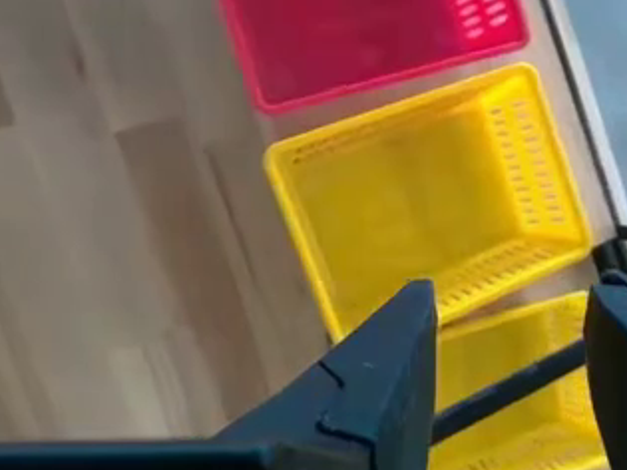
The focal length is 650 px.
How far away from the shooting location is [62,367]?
396 millimetres

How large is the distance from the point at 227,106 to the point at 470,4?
159 millimetres

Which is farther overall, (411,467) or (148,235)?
(148,235)

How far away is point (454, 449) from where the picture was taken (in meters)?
0.43

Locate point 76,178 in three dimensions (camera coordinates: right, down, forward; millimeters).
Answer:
(-128, -33, 395)

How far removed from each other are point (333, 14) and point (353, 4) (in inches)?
0.53

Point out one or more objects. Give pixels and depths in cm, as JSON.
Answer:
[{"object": "slotted yellow trays", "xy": [424, 194], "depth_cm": 38.9}]

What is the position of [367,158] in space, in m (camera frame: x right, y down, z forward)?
(0.033, -0.046, 0.388)

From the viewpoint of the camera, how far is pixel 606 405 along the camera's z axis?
88mm

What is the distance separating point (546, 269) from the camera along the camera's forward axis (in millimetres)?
332

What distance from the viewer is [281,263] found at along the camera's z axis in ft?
1.36

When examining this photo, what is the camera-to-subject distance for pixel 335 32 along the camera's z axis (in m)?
0.39

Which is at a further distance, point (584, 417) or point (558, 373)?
point (584, 417)

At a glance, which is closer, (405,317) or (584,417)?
(405,317)

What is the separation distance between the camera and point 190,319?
1.336 feet

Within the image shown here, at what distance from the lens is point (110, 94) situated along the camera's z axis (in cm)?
39.7

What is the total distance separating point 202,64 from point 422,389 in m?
0.35

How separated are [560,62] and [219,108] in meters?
0.24
